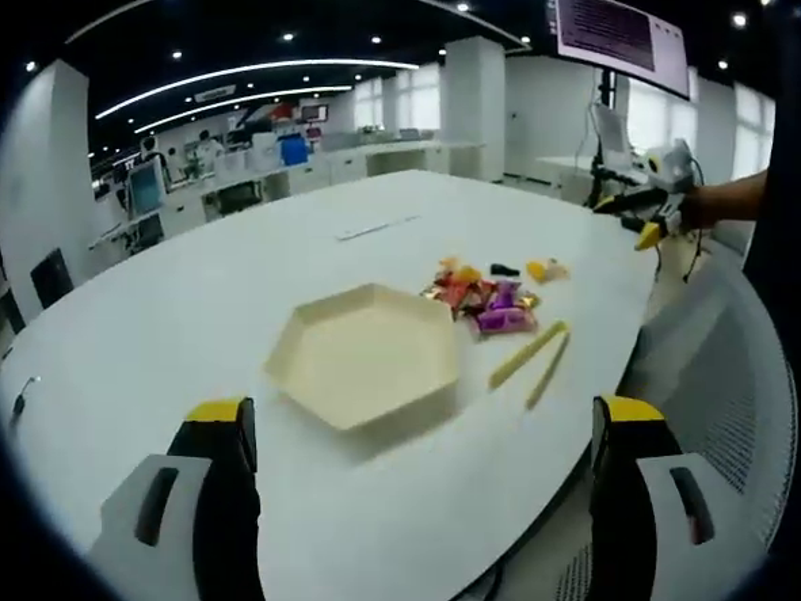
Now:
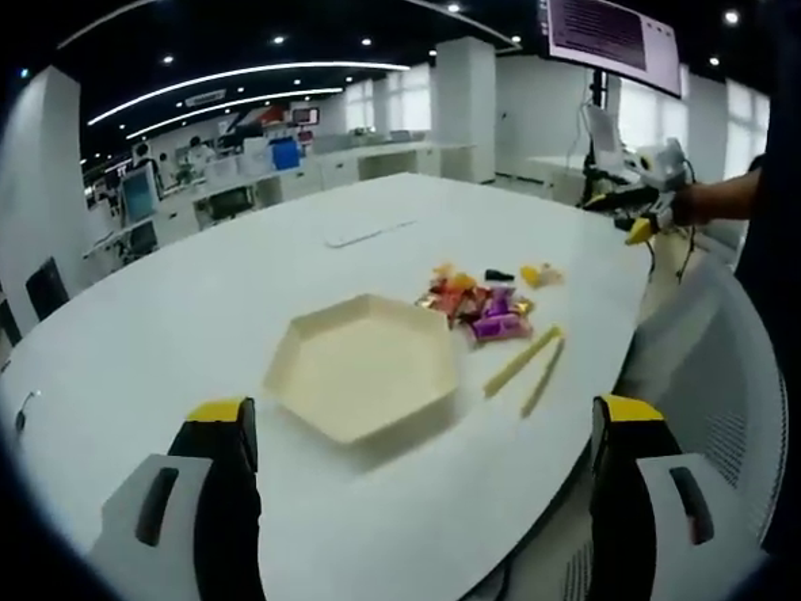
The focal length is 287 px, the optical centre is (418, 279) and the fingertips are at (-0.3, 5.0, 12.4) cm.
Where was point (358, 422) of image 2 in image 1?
[359, 410]
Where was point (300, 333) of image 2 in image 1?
[303, 320]
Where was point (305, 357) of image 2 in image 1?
[308, 344]
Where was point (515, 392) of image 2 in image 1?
[520, 384]
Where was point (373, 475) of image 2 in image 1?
[373, 464]
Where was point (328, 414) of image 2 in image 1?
[329, 401]
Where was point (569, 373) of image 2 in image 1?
[575, 367]
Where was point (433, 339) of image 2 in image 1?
[438, 329]
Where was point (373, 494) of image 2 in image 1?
[373, 484]
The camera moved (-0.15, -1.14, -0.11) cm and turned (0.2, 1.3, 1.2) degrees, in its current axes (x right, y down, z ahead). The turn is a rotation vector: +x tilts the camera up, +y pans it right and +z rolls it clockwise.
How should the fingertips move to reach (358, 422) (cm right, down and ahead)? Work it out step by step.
Same point in image 1: (359, 410)
Lens distortion: too large to triangulate
Depth by eye ≈ 24.8 cm
Right of the camera ≈ -5.8 cm
Down from the camera ≈ 13.8 cm
From the fingertips = (right, down, depth) − fingertips = (-5.8, 13.8, 24.8) − (-0.3, 5.0, 12.4) = (-5.5, 8.8, 12.4) cm
Between the fingers? no
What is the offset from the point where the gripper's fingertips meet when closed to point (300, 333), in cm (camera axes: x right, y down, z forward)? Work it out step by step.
Same point in image 1: (303, 320)
Lens distortion: small
Corrected for the turn = (303, 320) rotated by (-0.2, -1.3, -1.2) degrees = (296, 324)
Parallax in y = 324 − 333 = -9 px, too small to triangulate
Depth by eye ≈ 34.4 cm
Right of the camera ≈ -15.3 cm
Down from the camera ≈ 6.9 cm
From the fingertips = (right, down, depth) − fingertips = (-15.3, 6.9, 34.4) − (-0.3, 5.0, 12.4) = (-15.0, 1.9, 22.0) cm
Between the fingers? no
